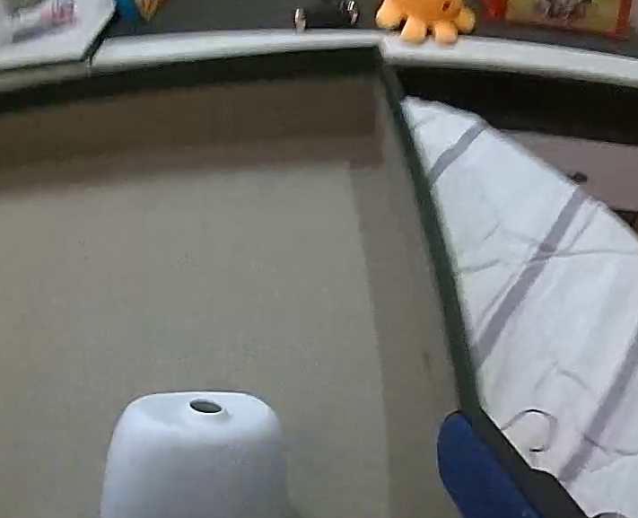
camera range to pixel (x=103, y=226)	25.3 centimeters
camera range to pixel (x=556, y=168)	104.8 centimeters
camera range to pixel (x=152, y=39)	99.4 centimeters
